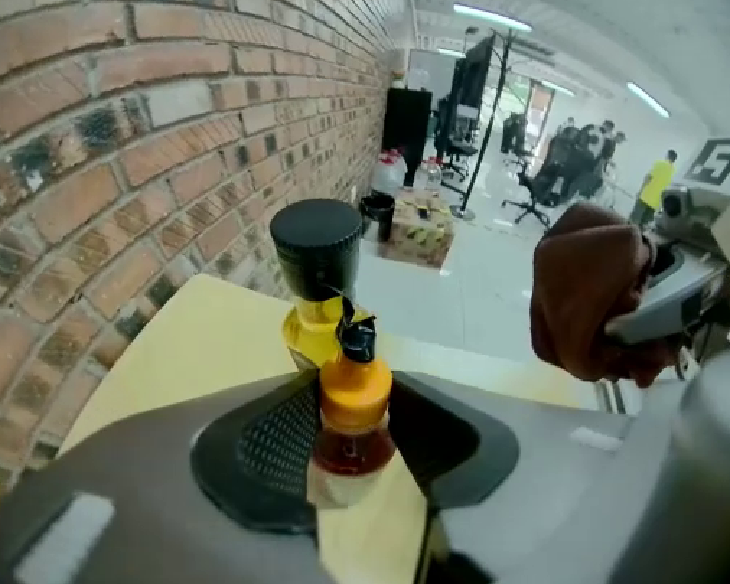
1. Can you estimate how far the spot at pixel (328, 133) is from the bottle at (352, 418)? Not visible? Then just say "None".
About 2.9 feet.
